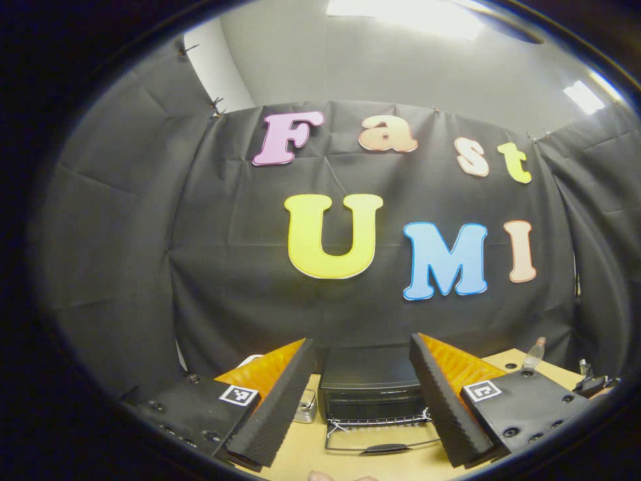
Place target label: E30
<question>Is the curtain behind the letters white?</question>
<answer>No, it's black.</answer>
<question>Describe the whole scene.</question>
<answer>A fisheye view shows two gripper fingers with orange parts and square markers reaching over a light-coloured table. A black oven-like box with a wire rack in front sits between them, and a clear bottle stands to the right. Behind it hangs a dark curtain with colourful letters spelling "Fast UMI".</answer>
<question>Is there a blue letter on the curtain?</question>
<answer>Yes, there is.</answer>
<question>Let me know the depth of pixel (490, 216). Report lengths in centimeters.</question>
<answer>70.2 centimetres</answer>
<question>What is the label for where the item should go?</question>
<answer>E30</answer>
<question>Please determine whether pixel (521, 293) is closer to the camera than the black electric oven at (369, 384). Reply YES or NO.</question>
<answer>NO</answer>
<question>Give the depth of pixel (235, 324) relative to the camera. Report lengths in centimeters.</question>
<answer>74.7 centimetres</answer>
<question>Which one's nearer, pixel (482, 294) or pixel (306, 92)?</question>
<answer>pixel (482, 294)</answer>
